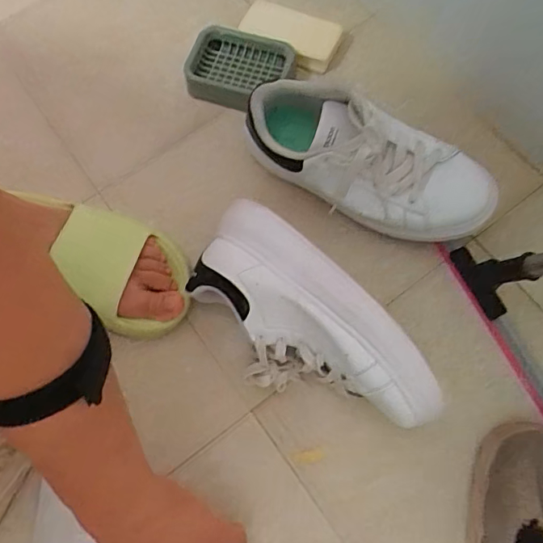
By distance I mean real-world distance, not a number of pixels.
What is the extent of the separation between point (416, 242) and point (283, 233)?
159 millimetres

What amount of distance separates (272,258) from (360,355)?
115 mm

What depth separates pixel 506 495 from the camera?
37.0 cm

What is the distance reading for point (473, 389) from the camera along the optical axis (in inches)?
17.85

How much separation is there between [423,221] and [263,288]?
172mm

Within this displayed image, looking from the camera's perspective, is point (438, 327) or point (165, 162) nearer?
point (438, 327)

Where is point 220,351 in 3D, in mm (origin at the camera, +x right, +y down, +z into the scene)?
(-51, 81, 463)

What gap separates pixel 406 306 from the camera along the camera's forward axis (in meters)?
0.49

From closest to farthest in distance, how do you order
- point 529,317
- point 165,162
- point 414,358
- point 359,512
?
1. point 414,358
2. point 359,512
3. point 529,317
4. point 165,162

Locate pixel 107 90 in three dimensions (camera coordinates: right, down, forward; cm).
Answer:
(-20.3, -22.3, 56.6)

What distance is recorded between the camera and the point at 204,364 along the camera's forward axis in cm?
46.3

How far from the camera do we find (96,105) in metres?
0.56

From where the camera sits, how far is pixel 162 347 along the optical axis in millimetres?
468

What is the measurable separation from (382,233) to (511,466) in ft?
0.80

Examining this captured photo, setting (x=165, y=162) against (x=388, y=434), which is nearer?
(x=388, y=434)

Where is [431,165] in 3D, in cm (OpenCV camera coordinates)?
(15.4, -10.3, 44.3)

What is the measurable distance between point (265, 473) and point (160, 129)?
15.83 inches

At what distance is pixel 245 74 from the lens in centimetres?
61.9

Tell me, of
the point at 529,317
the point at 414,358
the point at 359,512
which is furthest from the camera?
the point at 529,317

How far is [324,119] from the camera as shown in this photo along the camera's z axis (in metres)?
0.47

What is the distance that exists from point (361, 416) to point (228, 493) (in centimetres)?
14.5

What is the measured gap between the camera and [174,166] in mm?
548

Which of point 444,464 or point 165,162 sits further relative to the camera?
point 165,162
